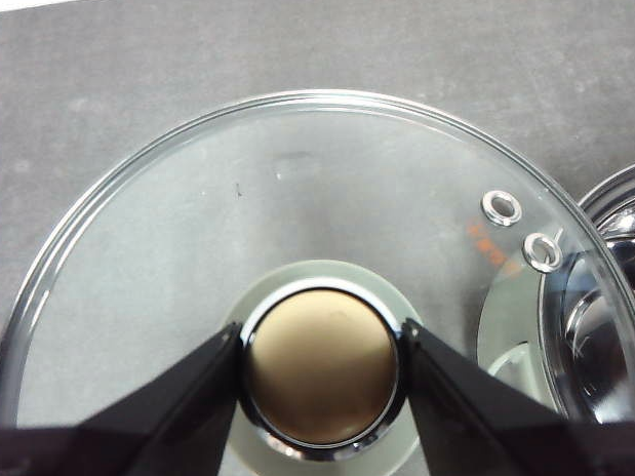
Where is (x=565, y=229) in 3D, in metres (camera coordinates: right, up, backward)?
(0.102, 0.004, -0.191)

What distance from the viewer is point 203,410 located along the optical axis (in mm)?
87

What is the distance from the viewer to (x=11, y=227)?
460 millimetres

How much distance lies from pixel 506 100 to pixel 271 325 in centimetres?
45.5

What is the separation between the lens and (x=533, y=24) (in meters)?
0.52

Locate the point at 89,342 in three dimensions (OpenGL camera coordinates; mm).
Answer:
(-199, -91, -410)

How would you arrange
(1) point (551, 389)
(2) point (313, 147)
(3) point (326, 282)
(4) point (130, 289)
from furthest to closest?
(2) point (313, 147), (4) point (130, 289), (1) point (551, 389), (3) point (326, 282)

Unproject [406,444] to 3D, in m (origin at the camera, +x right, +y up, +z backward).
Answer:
(0.010, -0.024, -0.054)

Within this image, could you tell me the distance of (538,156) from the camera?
0.45 m

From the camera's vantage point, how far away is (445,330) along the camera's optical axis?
0.40 metres

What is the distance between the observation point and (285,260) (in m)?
0.43

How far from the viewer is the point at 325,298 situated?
113 millimetres

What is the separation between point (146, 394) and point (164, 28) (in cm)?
56.5

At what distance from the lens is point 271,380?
95 mm

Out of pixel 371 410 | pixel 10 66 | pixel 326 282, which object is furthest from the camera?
pixel 10 66

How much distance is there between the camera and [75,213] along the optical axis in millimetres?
174

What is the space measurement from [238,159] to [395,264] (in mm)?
184

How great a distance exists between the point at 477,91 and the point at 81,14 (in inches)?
18.56

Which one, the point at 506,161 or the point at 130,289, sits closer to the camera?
the point at 506,161

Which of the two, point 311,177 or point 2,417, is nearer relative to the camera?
point 2,417

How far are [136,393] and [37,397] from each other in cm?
39.6

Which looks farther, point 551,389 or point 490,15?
point 490,15

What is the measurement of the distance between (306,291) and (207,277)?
331 millimetres
